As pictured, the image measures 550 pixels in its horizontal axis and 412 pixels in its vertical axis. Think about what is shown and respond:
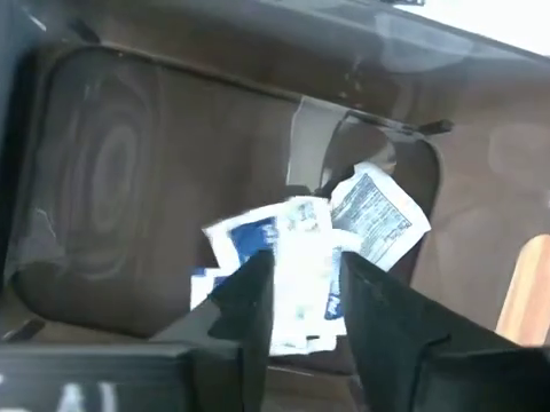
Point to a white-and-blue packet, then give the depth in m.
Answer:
[300,309], 0.152 m

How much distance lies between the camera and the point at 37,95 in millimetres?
144

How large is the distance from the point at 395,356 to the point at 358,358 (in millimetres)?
23

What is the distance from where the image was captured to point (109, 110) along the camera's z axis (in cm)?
15.1

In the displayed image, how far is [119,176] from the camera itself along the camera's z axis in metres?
0.155

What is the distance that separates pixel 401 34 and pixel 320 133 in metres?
0.070

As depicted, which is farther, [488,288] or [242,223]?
[488,288]

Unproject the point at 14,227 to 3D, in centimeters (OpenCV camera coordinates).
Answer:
(-10.5, 0.9, 14.9)

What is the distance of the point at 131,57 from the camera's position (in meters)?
0.149

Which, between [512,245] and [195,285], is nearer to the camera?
[195,285]

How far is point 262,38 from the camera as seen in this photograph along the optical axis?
0.114 m

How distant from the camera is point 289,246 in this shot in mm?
148

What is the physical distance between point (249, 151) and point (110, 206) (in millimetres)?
62

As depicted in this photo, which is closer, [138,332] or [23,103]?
[23,103]

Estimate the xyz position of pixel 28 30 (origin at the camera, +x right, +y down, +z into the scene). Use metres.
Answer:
(-0.083, -0.059, 0.126)

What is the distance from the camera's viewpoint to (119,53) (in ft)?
0.486

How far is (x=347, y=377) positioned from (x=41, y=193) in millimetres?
153

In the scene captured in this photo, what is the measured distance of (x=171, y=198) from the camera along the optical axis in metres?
0.157
